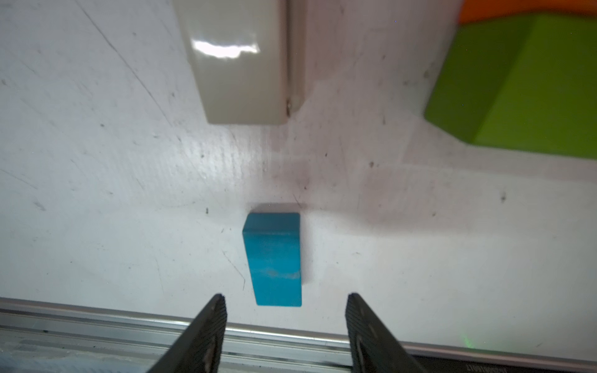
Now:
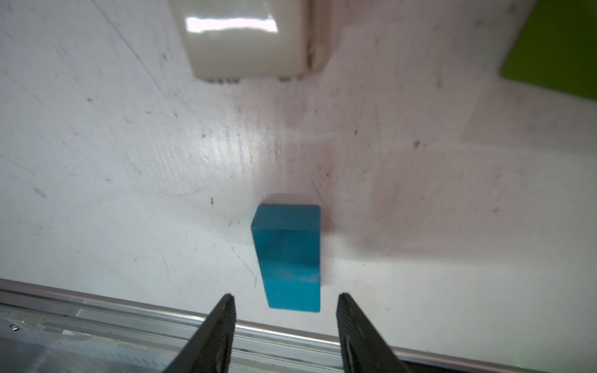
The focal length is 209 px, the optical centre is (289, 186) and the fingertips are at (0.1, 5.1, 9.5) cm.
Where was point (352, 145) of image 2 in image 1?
[323, 165]
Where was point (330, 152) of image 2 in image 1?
[306, 170]
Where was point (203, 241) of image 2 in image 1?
[197, 247]
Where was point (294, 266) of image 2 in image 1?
[279, 266]
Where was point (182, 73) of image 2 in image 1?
[188, 107]
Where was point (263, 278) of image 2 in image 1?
[252, 278]
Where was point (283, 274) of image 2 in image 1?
[270, 273]
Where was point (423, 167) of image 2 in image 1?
[377, 181]
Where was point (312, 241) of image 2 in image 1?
[294, 243]
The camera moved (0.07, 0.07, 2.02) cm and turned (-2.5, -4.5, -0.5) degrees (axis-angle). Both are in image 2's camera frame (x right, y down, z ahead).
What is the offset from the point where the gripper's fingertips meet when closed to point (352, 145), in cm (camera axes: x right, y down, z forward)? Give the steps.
Match in image 1: (323, 165)
Lens distortion: small, but non-square pixels can throw off triangulation
Depth by eye ~ 8.2 cm
Right of the camera = (x - centre x) * depth / focal length = (352 - 289) * 8.2 / 209 = 2.5 cm
Down from the camera = (y - centre y) * depth / focal length = (145 - 186) * 8.2 / 209 = -1.6 cm
From the fingertips = (right, down, depth) - fingertips = (2.5, -1.6, 8.2) - (0.1, 5.1, 9.5) = (2.4, -6.7, -1.3) cm
Would the fingertips close on that exact spot? no
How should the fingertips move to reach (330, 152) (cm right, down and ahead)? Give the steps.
Match in image 1: (306, 170)
Lens distortion: small
With the camera's turn undone = (306, 170) rotated by (2.5, 4.5, 0.5) degrees = (323, 161)
Shift in y = 161 - 152 = 9 px, too small to triangulate
Depth by eye ~ 8.5 cm
Right of the camera = (x - centre x) * depth / focal length = (330 - 289) * 8.5 / 209 = 1.7 cm
Down from the camera = (y - centre y) * depth / focal length = (152 - 186) * 8.5 / 209 = -1.4 cm
From the fingertips = (right, down, depth) - fingertips = (1.7, -1.4, 8.5) - (0.1, 5.1, 9.5) = (1.6, -6.5, -1.0) cm
Would the fingertips close on that exact spot? no
